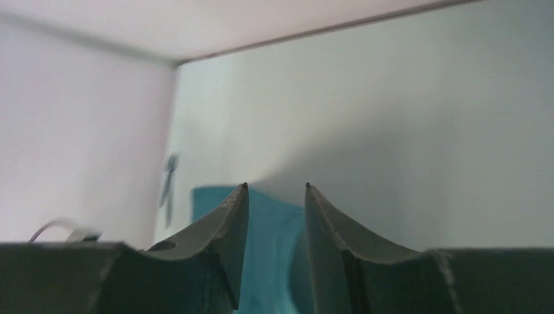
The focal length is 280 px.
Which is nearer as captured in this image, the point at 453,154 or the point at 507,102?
the point at 507,102

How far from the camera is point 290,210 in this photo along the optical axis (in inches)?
13.46

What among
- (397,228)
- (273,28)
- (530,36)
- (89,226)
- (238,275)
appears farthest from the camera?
(89,226)

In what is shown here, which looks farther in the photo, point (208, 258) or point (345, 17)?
point (345, 17)

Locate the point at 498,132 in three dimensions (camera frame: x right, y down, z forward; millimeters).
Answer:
(141, -16, 179)

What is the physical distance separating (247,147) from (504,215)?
332mm

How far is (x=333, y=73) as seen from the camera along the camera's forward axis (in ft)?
0.998

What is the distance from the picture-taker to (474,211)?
186 mm

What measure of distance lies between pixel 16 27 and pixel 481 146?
0.920m

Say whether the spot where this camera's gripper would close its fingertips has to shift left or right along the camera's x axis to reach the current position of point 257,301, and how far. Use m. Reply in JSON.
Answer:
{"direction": "left", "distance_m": 0.029}

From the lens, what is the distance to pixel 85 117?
754mm

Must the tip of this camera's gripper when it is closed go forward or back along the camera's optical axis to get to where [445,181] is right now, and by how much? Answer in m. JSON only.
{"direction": "forward", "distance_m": 0.054}

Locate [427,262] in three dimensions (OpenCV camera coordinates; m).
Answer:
(0.019, 0.013, 0.035)

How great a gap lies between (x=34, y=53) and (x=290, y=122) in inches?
27.88

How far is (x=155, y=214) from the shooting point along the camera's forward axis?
0.912 meters

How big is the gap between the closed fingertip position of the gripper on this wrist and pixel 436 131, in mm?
139

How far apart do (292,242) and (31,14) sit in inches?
30.36

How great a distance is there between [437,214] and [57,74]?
34.43 inches

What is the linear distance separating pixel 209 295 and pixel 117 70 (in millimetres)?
871

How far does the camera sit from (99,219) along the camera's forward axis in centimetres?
82.5

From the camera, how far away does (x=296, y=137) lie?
344mm

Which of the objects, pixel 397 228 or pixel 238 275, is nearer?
pixel 238 275

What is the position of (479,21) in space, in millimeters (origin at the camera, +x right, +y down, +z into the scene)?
(139, -94, 194)

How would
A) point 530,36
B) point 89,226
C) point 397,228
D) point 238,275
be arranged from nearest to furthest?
point 238,275
point 530,36
point 397,228
point 89,226

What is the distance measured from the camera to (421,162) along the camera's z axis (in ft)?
0.716

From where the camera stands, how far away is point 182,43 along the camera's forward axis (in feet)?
1.956

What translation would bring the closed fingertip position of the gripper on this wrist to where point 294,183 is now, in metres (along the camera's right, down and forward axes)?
(0.020, 0.015, 0.190)
